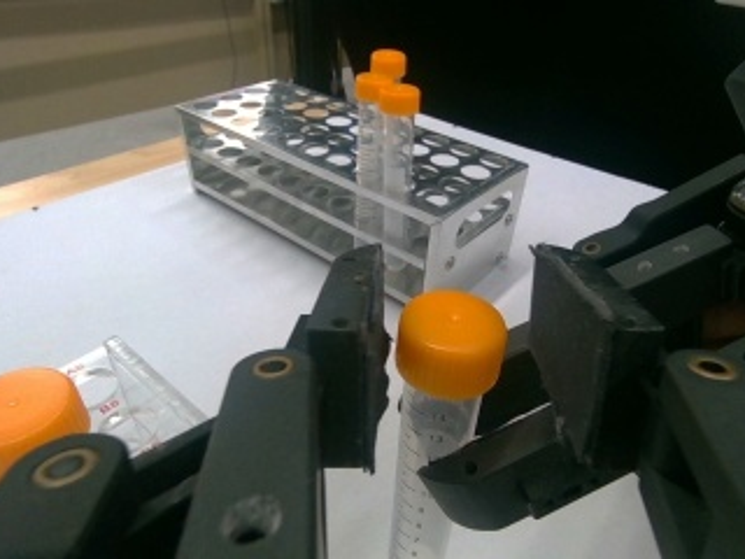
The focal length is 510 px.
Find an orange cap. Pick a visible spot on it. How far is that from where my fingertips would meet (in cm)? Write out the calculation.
Where the fingertips would meet: at (452, 288), depth: about 11.2 cm
Orange cap: at (452, 329), depth: about 9.7 cm
Ahead = object depth - fingertip depth = 9.7 - 11.2 = -1.5 cm
Right of the fingertips: about -0.1 cm
Down from the fingertips: about 0.8 cm
Straight-line distance = sqrt(ahead^2 + right^2 + down^2) = sqrt((-1.5)^2 + (-0.1)^2 + 0.8^2) = 1.7 cm
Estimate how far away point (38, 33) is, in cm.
126.6
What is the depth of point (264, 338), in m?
0.287
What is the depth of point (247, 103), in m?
0.387
